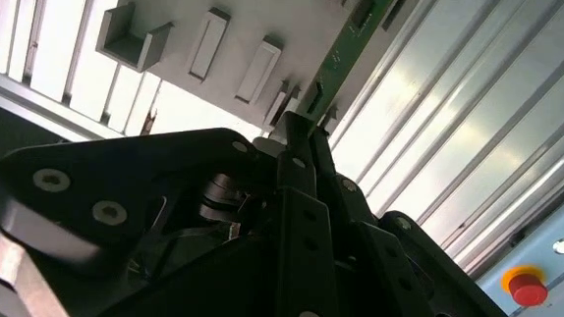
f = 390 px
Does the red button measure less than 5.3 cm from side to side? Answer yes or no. Yes.
